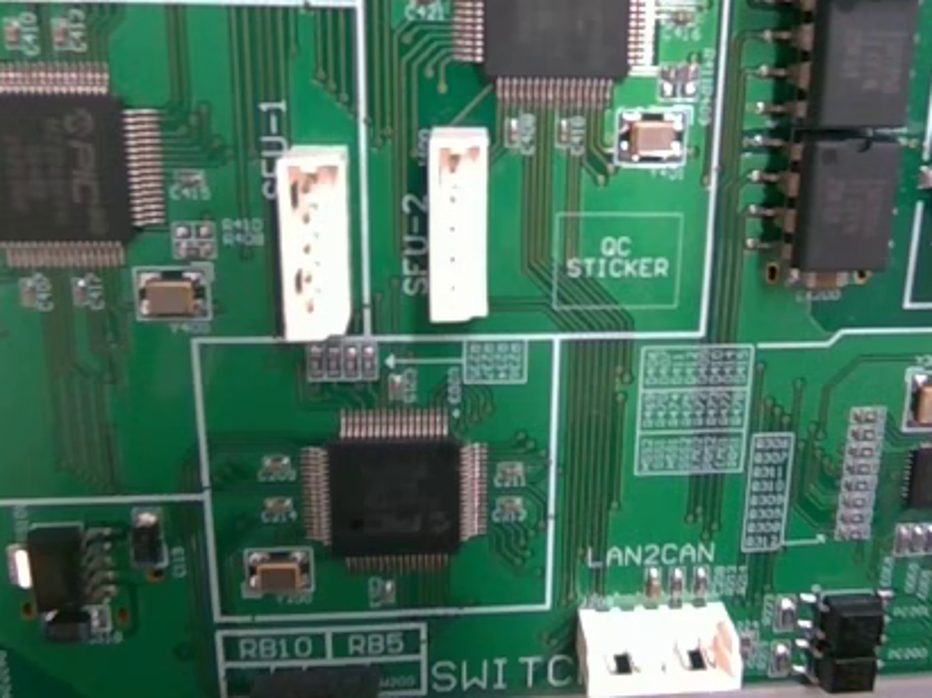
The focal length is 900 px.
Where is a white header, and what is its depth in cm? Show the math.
Location: (658, 649)
Edge pixels: (578, 654), (740, 648)
Size in the image = √((740 - 578)² + (654 - 648)²) = 162 px
True size ≈ 1.3 cm
Depth = focal length · true size / size in the image = 900 · 1.3 / 162 = 7.2 cm
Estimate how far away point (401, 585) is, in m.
0.07
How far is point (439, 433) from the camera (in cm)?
6.7
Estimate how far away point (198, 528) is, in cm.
6.8
